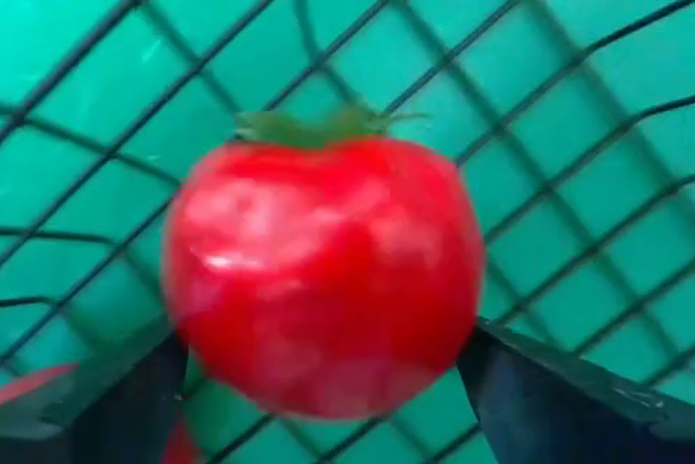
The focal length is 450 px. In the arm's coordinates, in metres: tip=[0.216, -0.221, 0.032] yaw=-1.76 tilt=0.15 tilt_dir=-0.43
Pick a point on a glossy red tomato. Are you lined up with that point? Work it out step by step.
Glossy red tomato: pixel (319, 278)
Where the gripper would land: (324, 333)
Gap right in the image ~ -0.004 m
Gap up in the image ~ 0.022 m
Image right, in the arm's axes = (cos(yaw), sin(yaw)) = (cos(-1.76), sin(-1.76)) = (-0.188, -0.982)
Image up, in the arm's axes = (-sin(yaw), cos(yaw)) = (0.982, -0.188)
Move = gap right * image right + gap up * image up = -0.004 * (-0.188, -0.982) + 0.022 * (0.982, -0.188) = (0.022, 0.000) m
New position = tip + move = (0.216, -0.221) + (0.022, 0.000) = (0.238, -0.221) m
Distance to move = sqrt(0.022**2 + 0.000**2) = 0.022 m
Lined up (within 0.02 m)? 0.022 >= 0.02, so no
